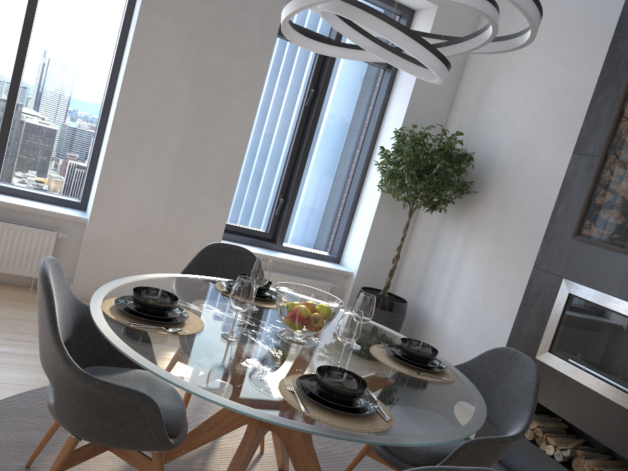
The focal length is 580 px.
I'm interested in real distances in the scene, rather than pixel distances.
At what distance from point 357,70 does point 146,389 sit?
12.8 ft

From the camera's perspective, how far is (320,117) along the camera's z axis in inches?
206

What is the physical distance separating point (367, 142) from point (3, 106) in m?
2.99

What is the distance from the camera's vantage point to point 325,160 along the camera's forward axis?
5.35 m

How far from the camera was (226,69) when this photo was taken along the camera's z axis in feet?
14.2

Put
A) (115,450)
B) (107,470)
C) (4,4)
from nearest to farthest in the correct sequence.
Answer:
(115,450) < (107,470) < (4,4)

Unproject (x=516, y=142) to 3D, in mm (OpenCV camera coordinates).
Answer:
(1541, -706, 4442)

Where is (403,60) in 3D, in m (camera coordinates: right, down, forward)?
(0.35, -0.69, 2.31)

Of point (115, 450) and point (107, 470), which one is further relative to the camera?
point (107, 470)

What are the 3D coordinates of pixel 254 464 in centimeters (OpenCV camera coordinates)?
(-28, 108, 273)

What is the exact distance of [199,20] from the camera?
418 cm

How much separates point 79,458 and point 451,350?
128 inches

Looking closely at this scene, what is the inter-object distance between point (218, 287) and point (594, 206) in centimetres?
219

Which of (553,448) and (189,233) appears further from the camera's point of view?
(189,233)

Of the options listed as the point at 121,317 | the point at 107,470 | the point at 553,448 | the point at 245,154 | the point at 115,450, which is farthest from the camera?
the point at 245,154

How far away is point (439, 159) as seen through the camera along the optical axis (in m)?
4.39

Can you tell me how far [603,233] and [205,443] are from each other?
2400mm

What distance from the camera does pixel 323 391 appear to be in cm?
170

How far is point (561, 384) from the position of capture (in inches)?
130

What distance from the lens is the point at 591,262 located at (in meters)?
3.30

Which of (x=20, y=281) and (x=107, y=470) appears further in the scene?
(x=20, y=281)

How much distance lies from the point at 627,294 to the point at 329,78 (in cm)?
300

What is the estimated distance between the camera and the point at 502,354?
2.64 meters
